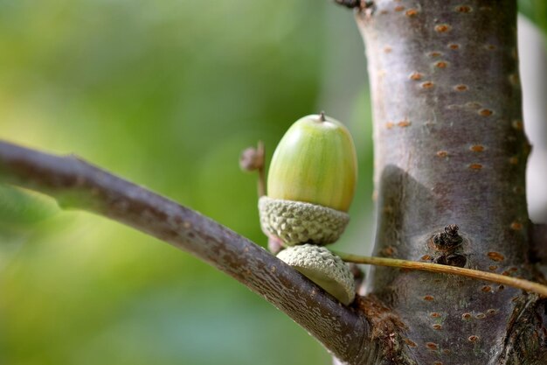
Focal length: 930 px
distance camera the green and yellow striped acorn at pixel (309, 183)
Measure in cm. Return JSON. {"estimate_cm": 18}
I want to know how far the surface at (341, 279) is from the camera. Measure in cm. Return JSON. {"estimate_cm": 17}
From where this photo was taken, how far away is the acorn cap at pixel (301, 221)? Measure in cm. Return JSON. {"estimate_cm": 18}
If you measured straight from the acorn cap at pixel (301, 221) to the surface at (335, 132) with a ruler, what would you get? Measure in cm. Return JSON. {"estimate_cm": 2}
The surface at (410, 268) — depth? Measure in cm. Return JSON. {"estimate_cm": 17}
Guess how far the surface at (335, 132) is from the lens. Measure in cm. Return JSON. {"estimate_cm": 18}
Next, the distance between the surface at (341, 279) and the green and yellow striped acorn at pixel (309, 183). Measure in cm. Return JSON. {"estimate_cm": 2}
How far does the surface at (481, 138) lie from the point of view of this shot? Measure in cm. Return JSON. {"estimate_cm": 18}
